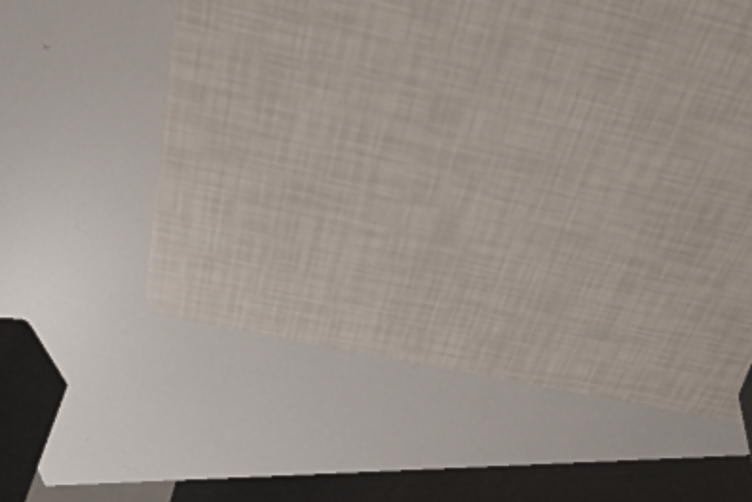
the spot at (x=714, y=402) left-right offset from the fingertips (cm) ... right: 14
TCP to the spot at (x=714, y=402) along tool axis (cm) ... 20
